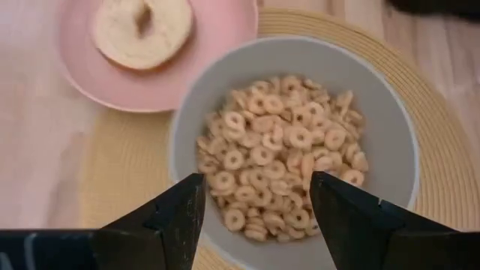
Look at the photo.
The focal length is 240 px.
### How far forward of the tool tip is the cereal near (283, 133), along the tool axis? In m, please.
0.066 m more.

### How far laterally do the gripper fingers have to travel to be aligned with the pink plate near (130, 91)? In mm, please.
My estimate is 112 mm to the left.

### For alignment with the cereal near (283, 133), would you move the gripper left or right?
Going by the photo, right.

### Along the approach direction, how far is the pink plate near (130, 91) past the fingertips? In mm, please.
About 134 mm.

